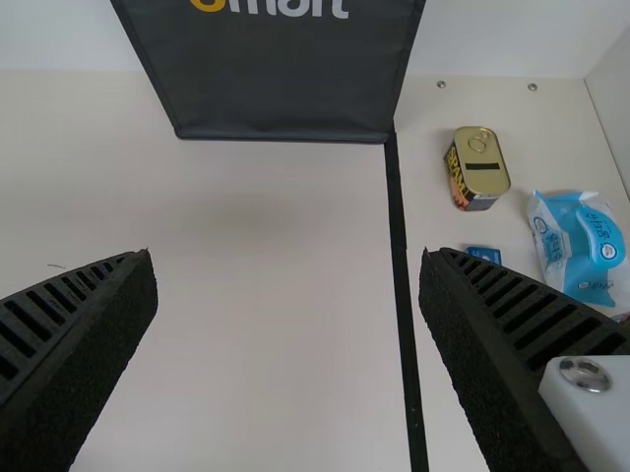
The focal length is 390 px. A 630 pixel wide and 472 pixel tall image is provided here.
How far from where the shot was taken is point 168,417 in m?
0.388

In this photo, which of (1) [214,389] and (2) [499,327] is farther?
(1) [214,389]

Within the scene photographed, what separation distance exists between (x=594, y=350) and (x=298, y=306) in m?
0.380

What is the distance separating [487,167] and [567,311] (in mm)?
433

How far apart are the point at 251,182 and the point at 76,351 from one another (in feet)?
1.450

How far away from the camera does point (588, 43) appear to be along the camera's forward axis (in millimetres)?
544

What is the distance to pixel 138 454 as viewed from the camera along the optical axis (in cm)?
37.5

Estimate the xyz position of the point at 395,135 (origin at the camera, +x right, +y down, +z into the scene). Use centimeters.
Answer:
(11.2, -14.1, 54.3)

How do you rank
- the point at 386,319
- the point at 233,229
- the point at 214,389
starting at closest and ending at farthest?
1. the point at 214,389
2. the point at 386,319
3. the point at 233,229

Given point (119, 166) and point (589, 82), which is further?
point (589, 82)

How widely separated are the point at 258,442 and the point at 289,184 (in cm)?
29.9

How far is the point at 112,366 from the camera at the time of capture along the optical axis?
0.088m

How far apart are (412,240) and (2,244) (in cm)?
49.9

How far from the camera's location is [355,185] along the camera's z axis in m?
0.506

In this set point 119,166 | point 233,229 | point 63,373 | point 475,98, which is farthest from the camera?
point 475,98

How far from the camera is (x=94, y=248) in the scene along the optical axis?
462 mm

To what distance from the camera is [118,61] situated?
570 mm

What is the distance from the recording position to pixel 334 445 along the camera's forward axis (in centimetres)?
38.1

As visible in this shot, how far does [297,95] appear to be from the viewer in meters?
0.468

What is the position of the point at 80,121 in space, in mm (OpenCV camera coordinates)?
(-333, -161, 541)

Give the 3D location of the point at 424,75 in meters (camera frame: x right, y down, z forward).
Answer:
(0.168, -0.247, 0.592)

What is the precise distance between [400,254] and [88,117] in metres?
0.472

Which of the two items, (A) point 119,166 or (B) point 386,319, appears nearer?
(B) point 386,319
